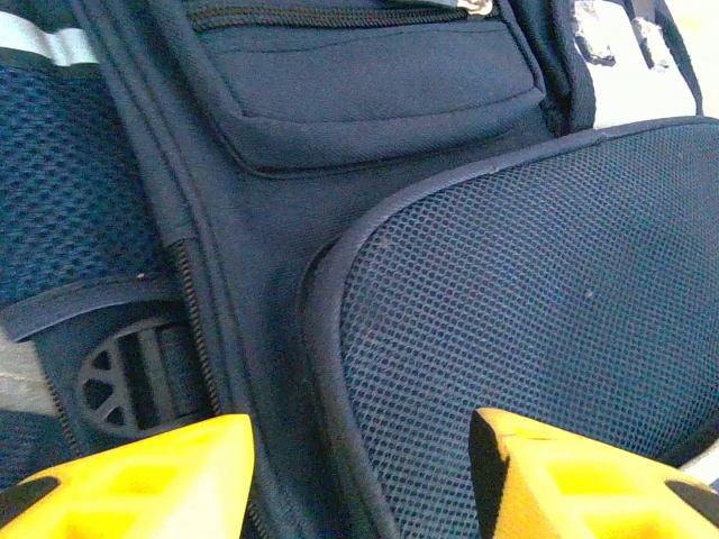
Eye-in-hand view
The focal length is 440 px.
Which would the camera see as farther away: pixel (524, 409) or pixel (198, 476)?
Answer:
Pixel (524, 409)
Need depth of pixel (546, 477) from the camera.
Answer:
64 millimeters
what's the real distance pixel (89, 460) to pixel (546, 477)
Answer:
72 millimeters
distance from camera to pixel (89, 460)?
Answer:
71 millimeters
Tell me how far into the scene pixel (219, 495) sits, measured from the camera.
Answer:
77 millimeters
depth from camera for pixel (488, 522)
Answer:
80 millimeters
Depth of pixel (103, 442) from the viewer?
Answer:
141 millimeters
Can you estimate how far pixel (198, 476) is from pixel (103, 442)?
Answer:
95 millimeters
